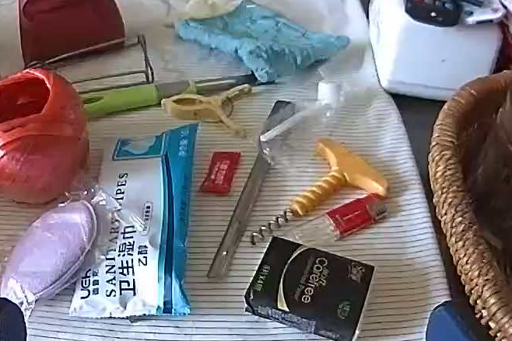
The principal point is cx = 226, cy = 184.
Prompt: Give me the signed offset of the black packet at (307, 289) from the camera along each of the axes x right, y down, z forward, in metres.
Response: [0.051, 0.077, 0.288]

